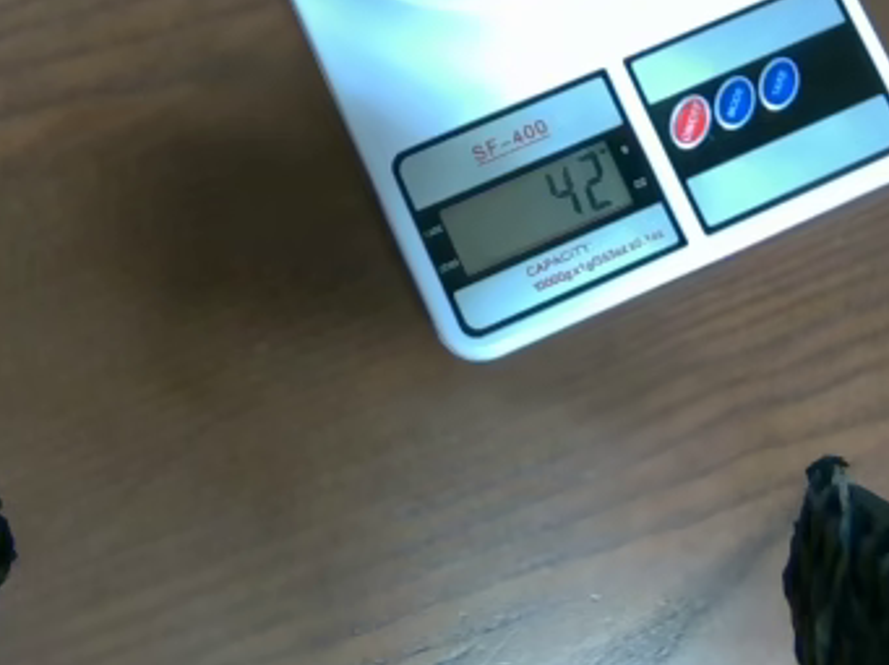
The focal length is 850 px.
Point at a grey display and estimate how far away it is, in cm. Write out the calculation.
Position in the image: (561, 194)
Opposite edges: (454, 244), (619, 171)
Size in the image = sqrt((619 - 454)^2 + (244 - 171)^2) = 180 px
Actual size: about 5.1 cm
Depth = focal length * actual size / size in the image = 850 * 5.1 / 180 = 24.1 cm
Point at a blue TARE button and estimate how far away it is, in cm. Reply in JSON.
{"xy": [780, 76], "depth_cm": 24.3}
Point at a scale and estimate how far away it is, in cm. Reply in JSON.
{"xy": [619, 103], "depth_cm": 24.1}
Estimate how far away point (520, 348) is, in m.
0.244
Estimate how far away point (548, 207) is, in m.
0.236
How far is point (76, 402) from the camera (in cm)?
24.3
